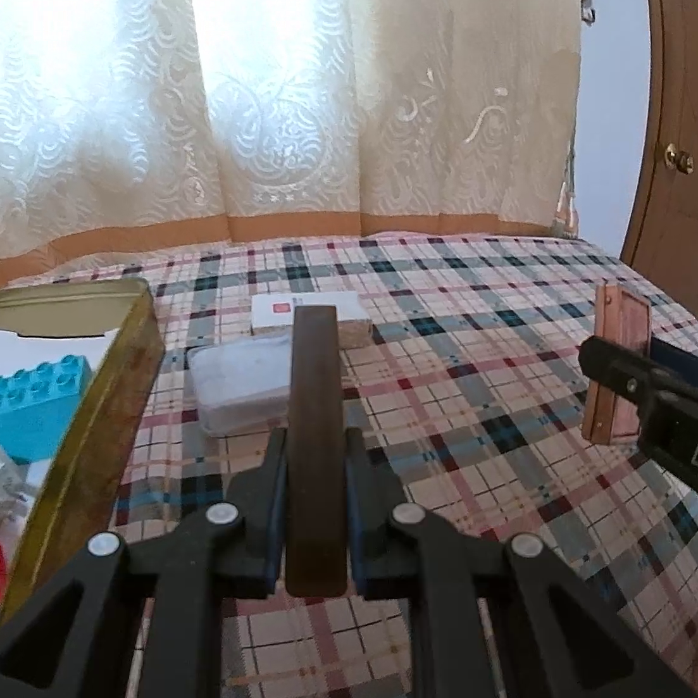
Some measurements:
If the gripper were directly over the dark wooden slat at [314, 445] but should be over the blue block at [29, 407], which way should it shift to correct the error, right or left?
Left.
If a tape measure were stretched from the blue block at [29, 407] to the dark wooden slat, which way would it unroll in the image, left or right?
Right.
